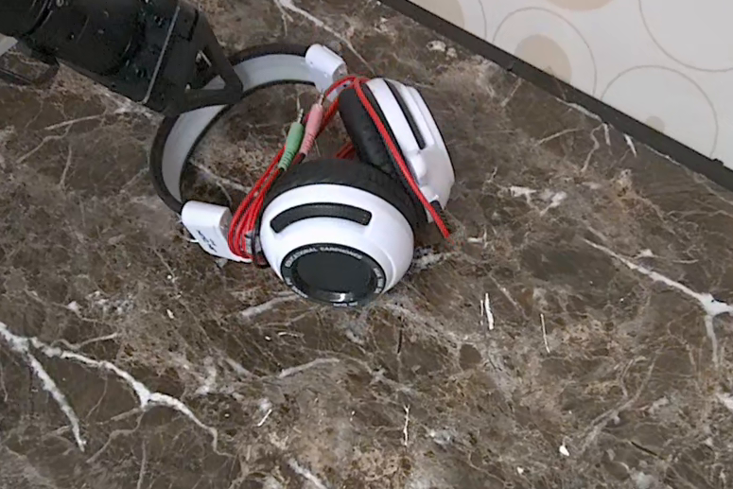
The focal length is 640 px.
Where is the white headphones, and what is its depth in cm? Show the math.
Position in the image: (329, 219)
Edge pixels: (266, 263), (354, 76)
Apparent span = √((354 - 266)² + (263 - 76)²) = 207 px
Real span ≈ 12.8 cm
Depth = focal length · real span / apparent span = 640 · 12.8 / 207 = 39.6 cm
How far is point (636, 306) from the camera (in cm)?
45.3
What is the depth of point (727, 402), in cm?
42.4
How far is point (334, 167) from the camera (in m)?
0.380
